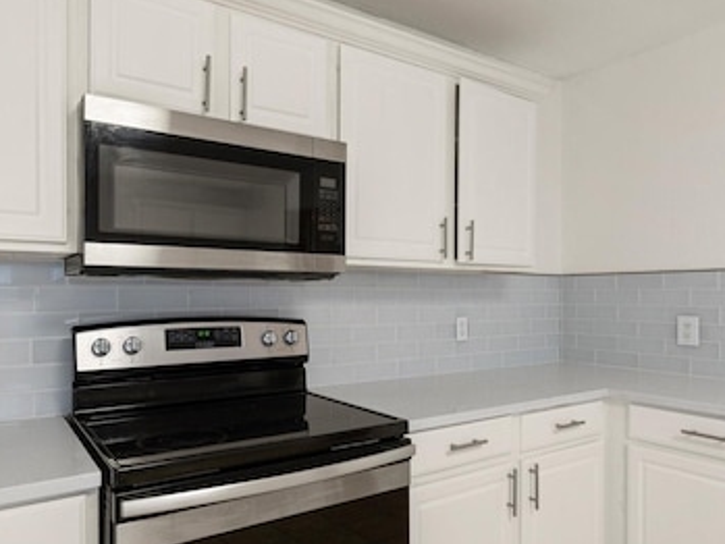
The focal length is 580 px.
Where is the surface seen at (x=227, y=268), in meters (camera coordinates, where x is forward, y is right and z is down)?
(1.54, -0.36, -0.01)

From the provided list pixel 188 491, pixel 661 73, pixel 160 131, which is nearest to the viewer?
pixel 188 491

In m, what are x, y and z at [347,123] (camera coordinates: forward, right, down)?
(1.91, -0.05, -0.48)

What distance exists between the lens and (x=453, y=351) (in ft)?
8.53

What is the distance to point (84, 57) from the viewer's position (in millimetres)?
1443

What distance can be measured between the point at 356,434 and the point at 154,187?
0.81 metres

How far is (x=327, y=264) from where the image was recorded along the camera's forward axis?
1.72 meters

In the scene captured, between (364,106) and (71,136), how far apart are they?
0.92m

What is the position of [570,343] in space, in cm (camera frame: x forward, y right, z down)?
(301, 106, 38)

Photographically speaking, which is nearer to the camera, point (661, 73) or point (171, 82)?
point (171, 82)

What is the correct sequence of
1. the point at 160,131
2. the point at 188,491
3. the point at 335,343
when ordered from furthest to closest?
the point at 335,343 > the point at 160,131 > the point at 188,491

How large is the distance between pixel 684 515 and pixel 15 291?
227 centimetres

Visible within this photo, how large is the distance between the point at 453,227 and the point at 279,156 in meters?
0.80

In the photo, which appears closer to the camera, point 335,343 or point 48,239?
point 48,239

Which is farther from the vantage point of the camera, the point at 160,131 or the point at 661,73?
the point at 661,73

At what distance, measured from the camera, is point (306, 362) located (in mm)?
2053

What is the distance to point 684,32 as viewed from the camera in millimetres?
2531

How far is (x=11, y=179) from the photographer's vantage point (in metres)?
1.34

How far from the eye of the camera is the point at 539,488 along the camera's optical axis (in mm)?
2025

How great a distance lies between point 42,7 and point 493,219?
163 cm

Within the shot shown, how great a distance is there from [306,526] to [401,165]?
48.2 inches

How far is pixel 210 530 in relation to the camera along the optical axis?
122cm

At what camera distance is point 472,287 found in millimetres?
2692
